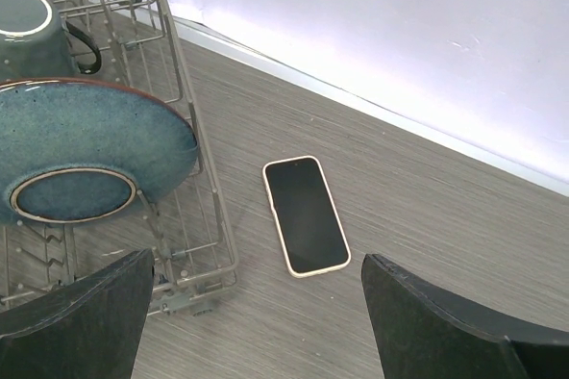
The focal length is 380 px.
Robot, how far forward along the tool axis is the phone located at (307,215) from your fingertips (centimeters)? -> 21.3 centimeters
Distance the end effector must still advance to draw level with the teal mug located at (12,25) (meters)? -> 0.307 meters
